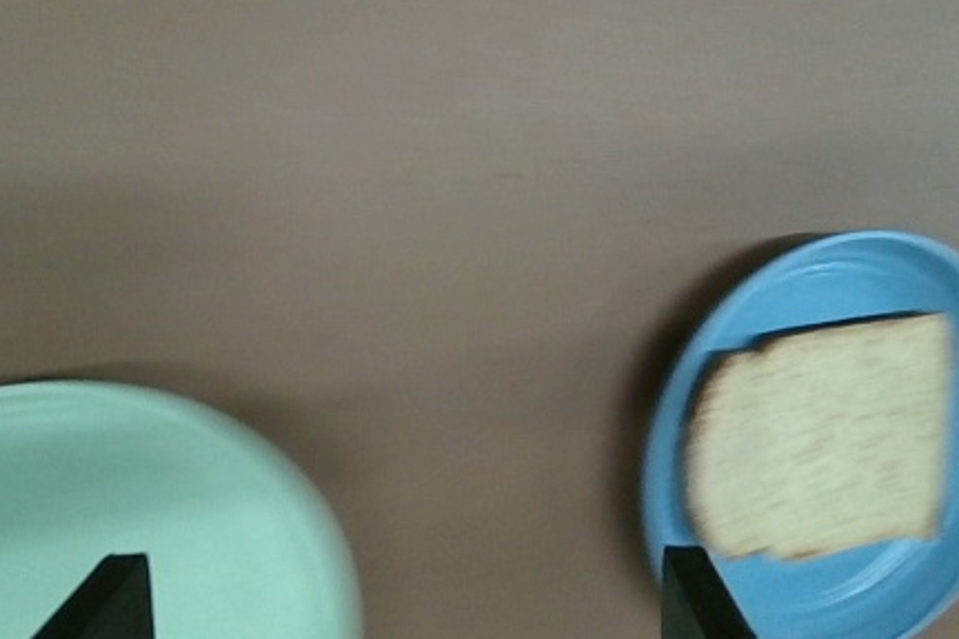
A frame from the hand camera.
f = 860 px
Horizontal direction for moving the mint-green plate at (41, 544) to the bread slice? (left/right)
Right.

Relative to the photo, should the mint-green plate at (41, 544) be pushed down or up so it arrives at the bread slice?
Up.

